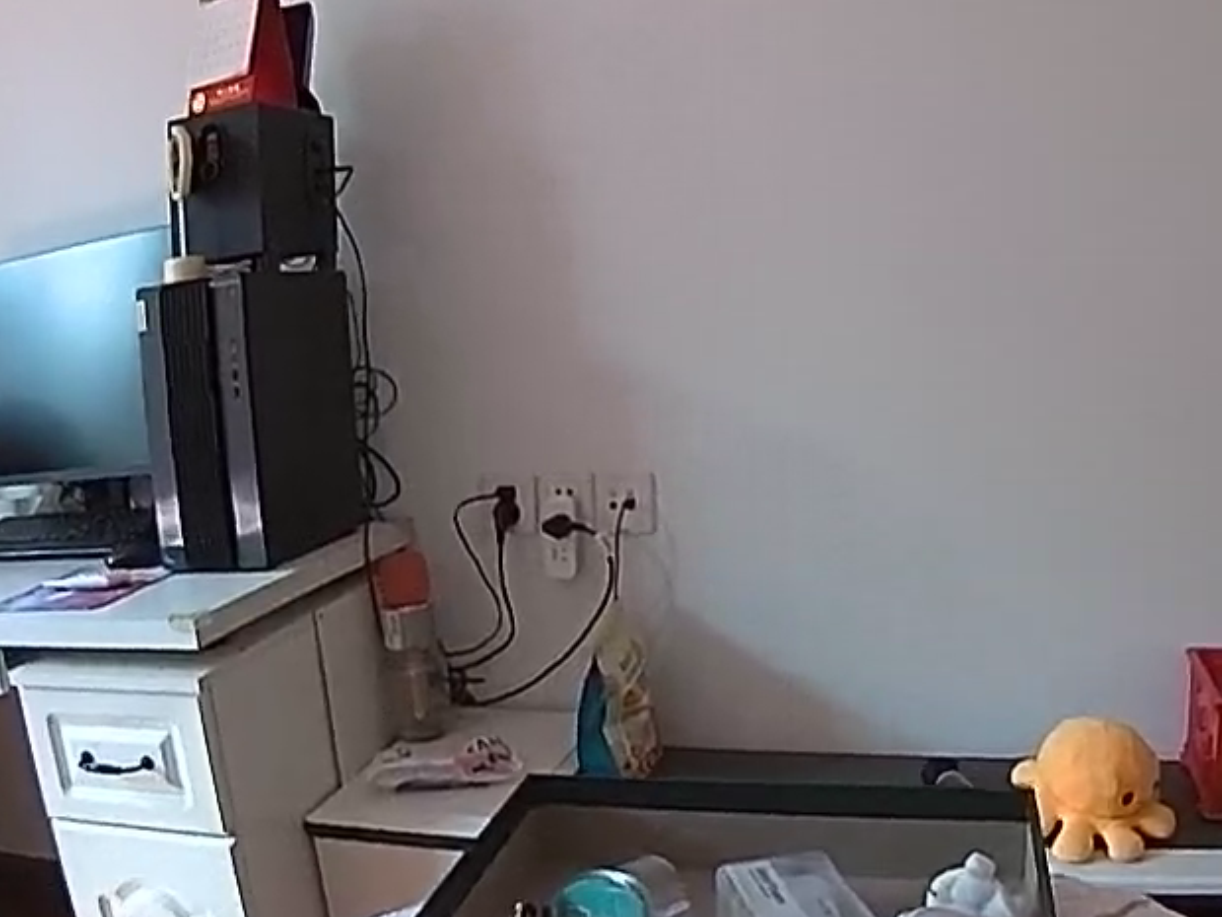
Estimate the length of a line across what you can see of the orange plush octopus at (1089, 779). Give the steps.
Physical size: about 18.5 cm
Endpoints: (1061, 720), (1130, 862)
Size in pixels = sqrt((1130 - 1061)^2 + (862 - 720)^2) = 158 px
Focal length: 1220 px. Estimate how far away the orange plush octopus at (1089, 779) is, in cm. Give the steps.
Depth = focal length * physical size / size in pixels = 1220 * 18.5 / 158 = 142.8 cm
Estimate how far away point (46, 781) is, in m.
1.302
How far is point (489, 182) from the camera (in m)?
1.589
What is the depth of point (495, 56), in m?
1.545
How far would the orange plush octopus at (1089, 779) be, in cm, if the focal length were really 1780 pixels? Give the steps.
Depth = focal length * physical size / size in pixels = 1780 * 18.5 / 158 = 208.4 cm
